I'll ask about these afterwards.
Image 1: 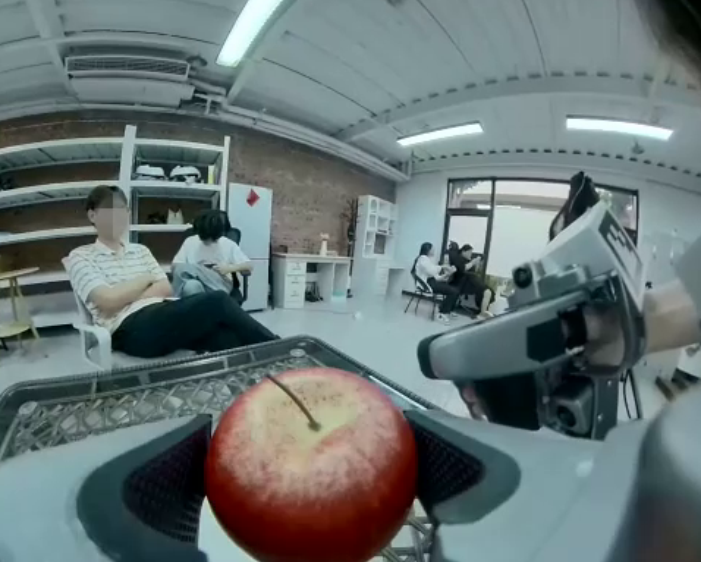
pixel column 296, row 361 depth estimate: 0.40 m
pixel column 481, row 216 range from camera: 4.42 m
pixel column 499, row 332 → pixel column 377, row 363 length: 1.95 m
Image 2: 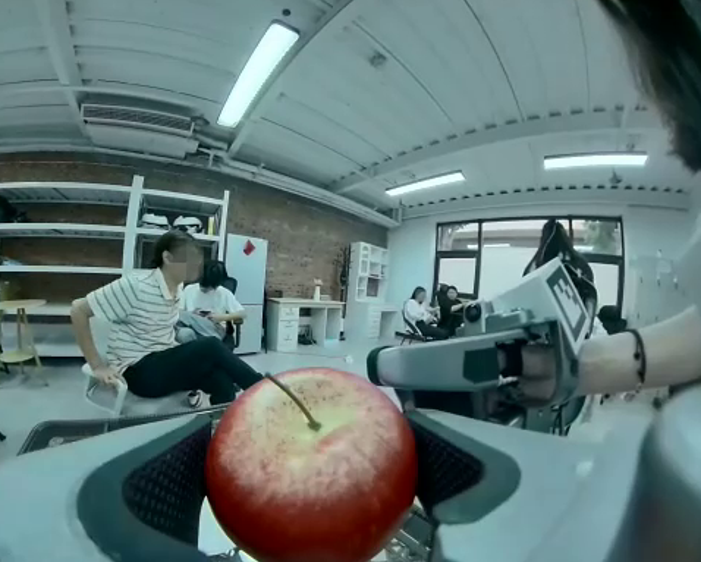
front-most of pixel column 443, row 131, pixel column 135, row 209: Pixel column 135, row 209
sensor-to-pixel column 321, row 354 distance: 3.18 m
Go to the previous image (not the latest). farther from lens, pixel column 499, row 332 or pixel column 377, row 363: Pixel column 377, row 363
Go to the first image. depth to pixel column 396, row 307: 3.99 m
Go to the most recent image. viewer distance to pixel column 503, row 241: 4.29 m
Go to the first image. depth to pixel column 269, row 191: 2.51 m
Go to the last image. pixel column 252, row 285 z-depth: 2.64 m
